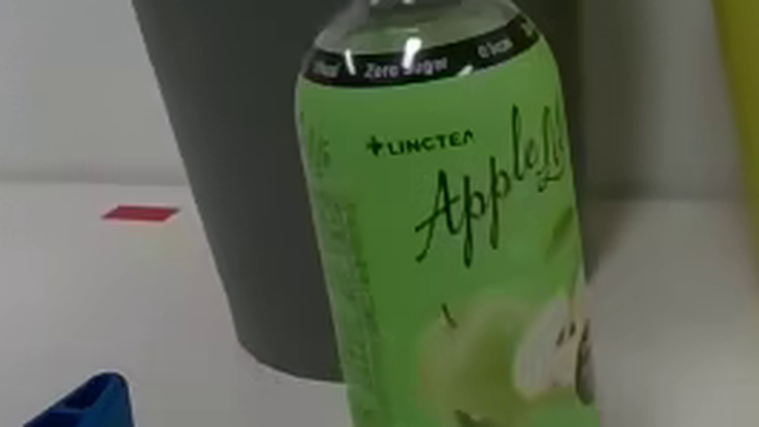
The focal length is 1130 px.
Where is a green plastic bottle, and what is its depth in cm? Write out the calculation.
Position in the image: (436, 153)
Opposite edges: (332, 286), (578, 252)
Size in pixels = √((578 - 332)² + (286 - 252)²) = 248 px
True size ≈ 5.8 cm
Depth = focal length · true size / size in pixels = 1130 · 5.8 / 248 = 26.4 cm
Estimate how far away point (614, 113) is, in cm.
57.5
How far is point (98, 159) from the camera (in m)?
0.701
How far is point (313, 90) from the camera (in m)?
0.249
